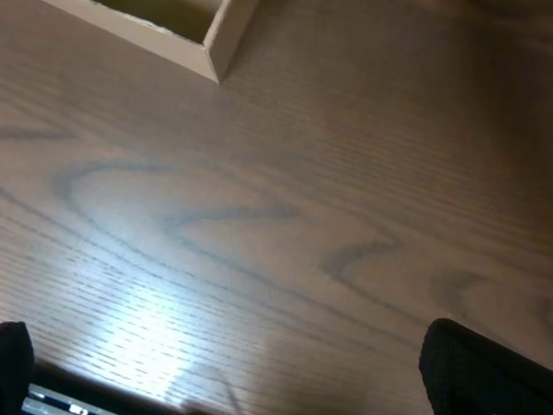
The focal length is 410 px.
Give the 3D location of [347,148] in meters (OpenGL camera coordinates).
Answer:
(0.055, 0.047, -0.337)

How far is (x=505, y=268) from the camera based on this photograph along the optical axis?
356 mm

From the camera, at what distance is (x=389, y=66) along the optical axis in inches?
13.11

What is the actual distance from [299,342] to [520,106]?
257 mm

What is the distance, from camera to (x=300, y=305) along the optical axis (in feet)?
1.142

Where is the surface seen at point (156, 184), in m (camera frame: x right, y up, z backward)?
(-0.099, 0.019, -0.329)

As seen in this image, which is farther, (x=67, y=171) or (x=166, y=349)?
(x=166, y=349)

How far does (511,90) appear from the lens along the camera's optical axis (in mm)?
341

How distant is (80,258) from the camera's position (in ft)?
1.086

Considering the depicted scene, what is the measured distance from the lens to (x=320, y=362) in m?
0.354

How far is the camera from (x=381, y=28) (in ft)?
1.081

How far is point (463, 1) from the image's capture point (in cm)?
33.2

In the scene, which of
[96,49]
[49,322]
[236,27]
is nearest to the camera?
[236,27]

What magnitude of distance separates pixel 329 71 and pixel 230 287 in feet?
0.631

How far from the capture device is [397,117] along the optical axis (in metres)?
0.337

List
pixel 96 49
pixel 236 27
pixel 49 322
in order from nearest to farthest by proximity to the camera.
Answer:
1. pixel 236 27
2. pixel 96 49
3. pixel 49 322

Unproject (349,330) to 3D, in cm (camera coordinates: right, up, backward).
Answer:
(6.0, -10.3, -35.3)

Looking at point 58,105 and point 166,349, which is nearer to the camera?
point 58,105

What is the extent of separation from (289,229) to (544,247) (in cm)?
20.4

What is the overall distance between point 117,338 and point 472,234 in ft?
1.009

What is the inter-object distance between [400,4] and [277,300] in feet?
0.833

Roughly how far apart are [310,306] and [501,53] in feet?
0.816

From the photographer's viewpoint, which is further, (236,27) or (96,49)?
(96,49)
